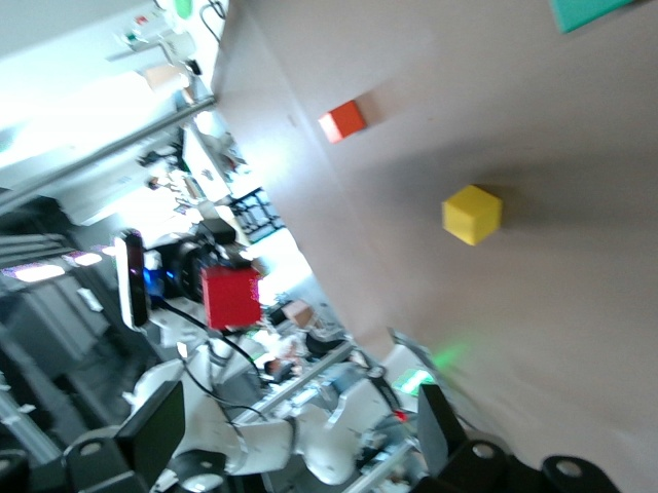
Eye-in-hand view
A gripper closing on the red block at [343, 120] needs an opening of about 4.6 centimetres.
